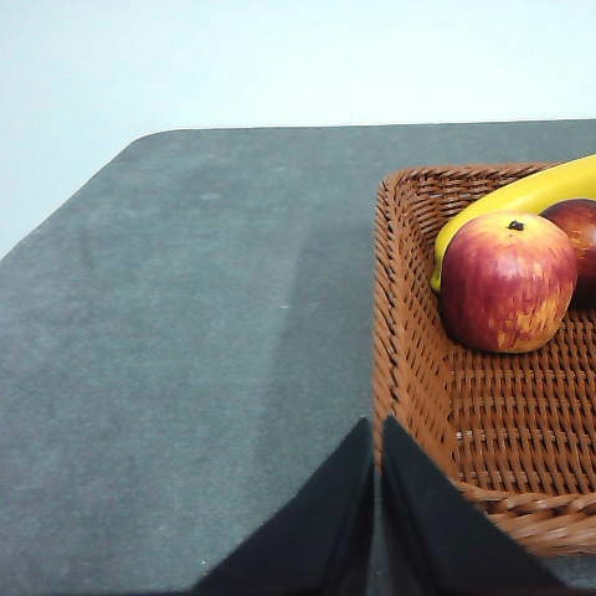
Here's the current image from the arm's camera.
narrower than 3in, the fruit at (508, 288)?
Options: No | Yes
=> Yes
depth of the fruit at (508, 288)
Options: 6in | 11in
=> 11in
